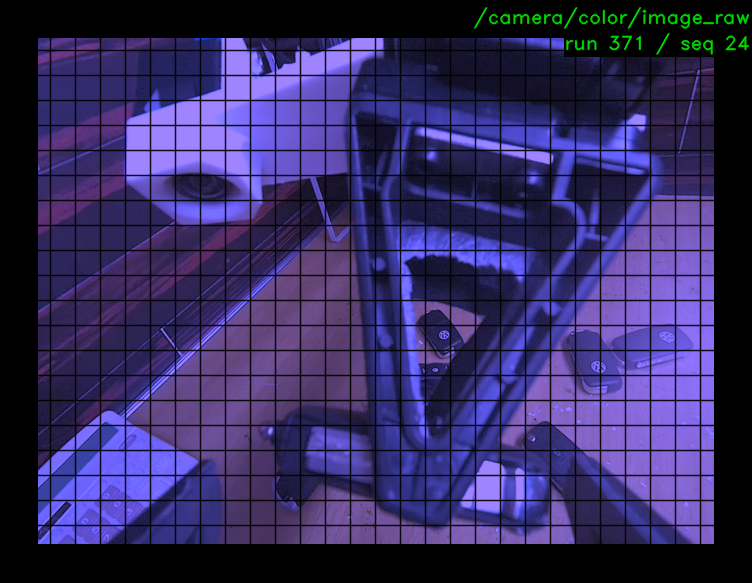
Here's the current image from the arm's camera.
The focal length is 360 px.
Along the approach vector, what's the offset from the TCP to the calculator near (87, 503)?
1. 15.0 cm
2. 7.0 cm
1. 15.0 cm
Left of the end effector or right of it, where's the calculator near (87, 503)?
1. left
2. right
1. left
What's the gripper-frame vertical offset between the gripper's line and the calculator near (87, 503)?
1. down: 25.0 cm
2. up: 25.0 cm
1. down: 25.0 cm
